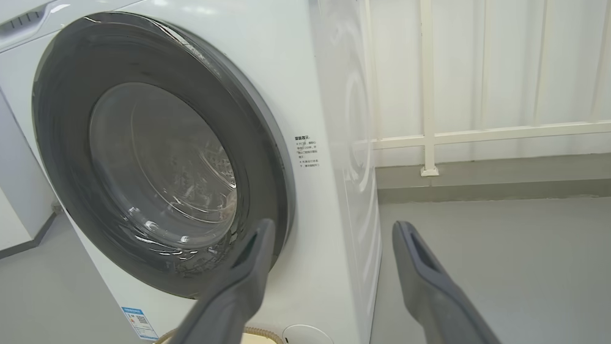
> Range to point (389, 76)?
1.132 metres, roughly.
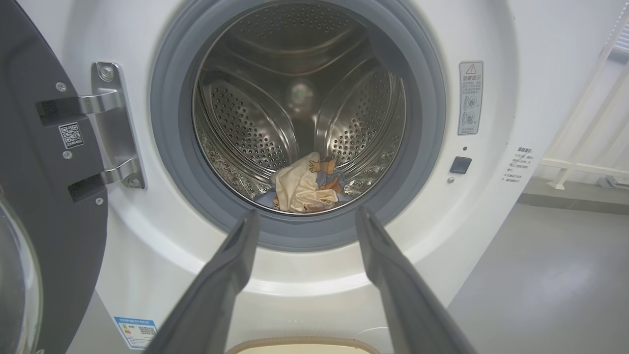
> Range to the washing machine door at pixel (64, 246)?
0.193 metres, roughly.
